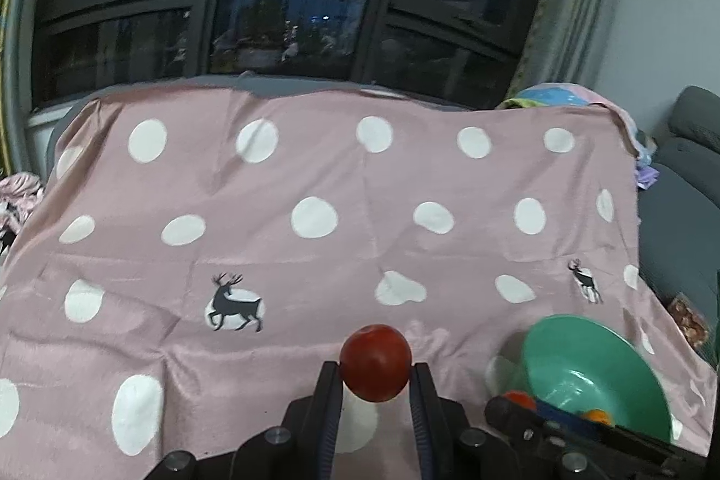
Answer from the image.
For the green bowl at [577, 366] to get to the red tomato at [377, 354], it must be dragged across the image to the left.
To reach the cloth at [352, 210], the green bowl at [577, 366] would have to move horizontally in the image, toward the left.
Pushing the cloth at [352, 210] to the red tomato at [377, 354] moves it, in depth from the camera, closer
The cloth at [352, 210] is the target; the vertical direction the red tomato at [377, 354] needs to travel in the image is up.
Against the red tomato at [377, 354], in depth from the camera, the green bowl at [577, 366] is farther.
